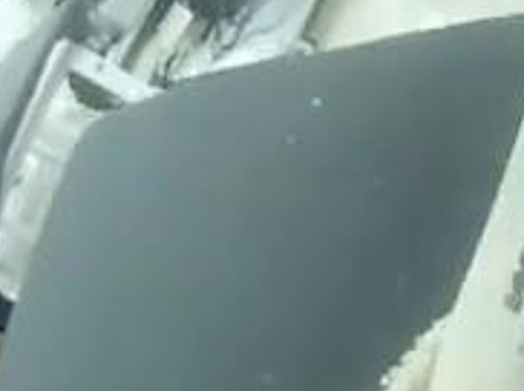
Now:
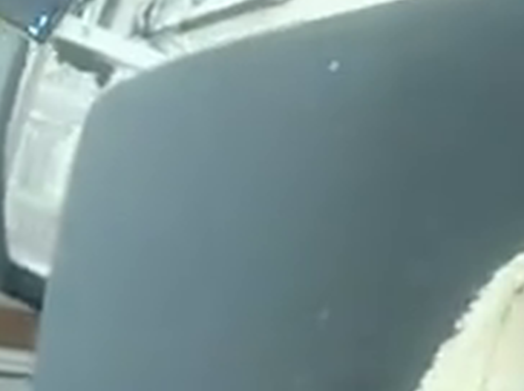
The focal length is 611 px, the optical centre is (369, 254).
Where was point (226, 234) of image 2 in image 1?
[187, 273]
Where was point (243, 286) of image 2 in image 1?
[196, 330]
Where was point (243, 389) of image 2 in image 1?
out of view
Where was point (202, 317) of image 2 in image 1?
[151, 360]
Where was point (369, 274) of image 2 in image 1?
[329, 328]
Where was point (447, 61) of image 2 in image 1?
[442, 96]
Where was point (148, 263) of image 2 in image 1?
[108, 297]
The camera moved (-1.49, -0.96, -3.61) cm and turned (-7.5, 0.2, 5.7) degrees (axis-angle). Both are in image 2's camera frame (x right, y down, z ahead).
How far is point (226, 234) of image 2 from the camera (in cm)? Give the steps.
Match in image 1: (187, 273)
Lens distortion: too large to triangulate
Depth ≈ 34.9 cm
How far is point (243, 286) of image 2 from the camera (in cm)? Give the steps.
Match in image 1: (196, 330)
Lens distortion: too large to triangulate
Depth ≈ 32.8 cm
